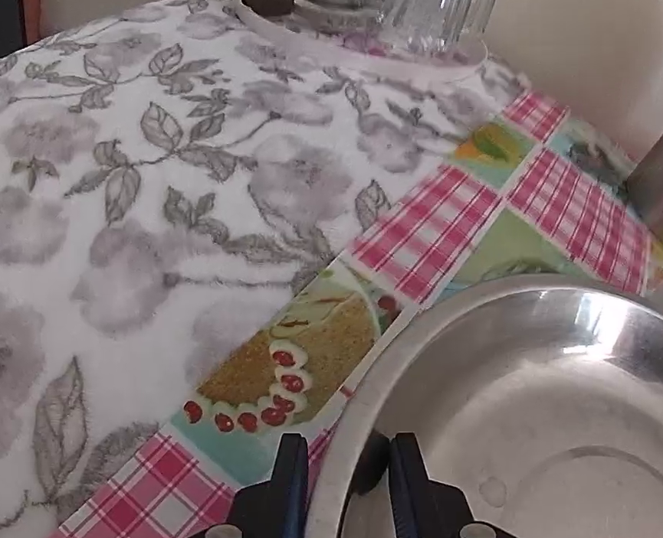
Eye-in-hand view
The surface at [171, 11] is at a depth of 39cm.
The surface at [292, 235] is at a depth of 24cm.
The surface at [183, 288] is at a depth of 21cm.
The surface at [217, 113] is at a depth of 30cm.
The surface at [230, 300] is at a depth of 21cm.
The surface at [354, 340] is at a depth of 21cm.
